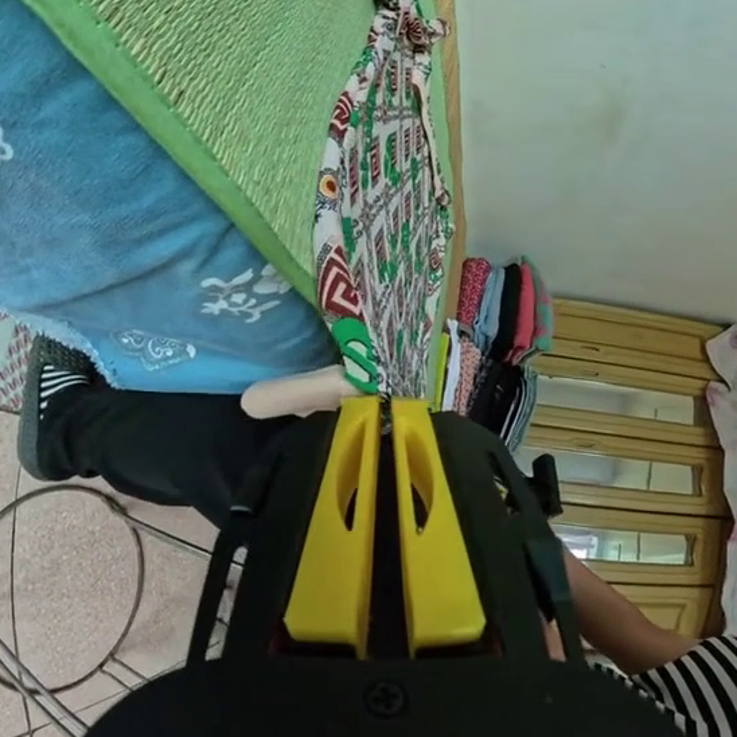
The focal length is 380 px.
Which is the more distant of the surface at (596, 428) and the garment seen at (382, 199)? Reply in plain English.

Comparing the surface at (596, 428) with the garment seen at (382, 199), the object at greater depth is the surface at (596, 428).

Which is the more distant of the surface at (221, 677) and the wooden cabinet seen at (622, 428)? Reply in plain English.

Comparing the surface at (221, 677) with the wooden cabinet seen at (622, 428), the object at greater depth is the wooden cabinet seen at (622, 428).

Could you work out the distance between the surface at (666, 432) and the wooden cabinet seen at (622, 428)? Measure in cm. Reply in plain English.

The surface at (666, 432) and the wooden cabinet seen at (622, 428) are 27.5 centimeters apart.

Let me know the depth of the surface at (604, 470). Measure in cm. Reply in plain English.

Looking through the camera, the surface at (604, 470) is about 164.7 centimeters away.

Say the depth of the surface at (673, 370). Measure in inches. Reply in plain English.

The range from the camera to the surface at (673, 370) is 63.3 inches.

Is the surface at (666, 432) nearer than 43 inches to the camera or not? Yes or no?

No

